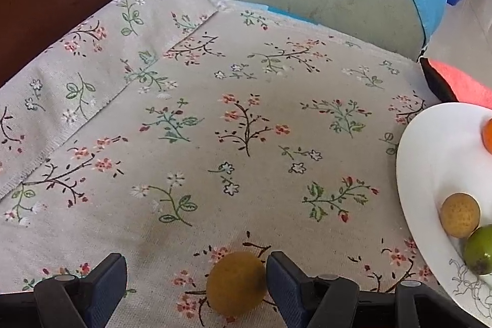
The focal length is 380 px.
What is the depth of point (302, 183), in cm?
22.4
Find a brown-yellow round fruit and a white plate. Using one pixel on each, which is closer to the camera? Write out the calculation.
Brown-yellow round fruit: at (236, 282), depth ≈ 16.0 cm
White plate: at (443, 156), depth ≈ 23.3 cm
Depths: 16.0 < 23.3
Closer to the camera: brown-yellow round fruit
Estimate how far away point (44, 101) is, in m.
0.230
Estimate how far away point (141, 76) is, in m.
0.292
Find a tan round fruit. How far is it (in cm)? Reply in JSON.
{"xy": [460, 214], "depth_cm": 18.1}
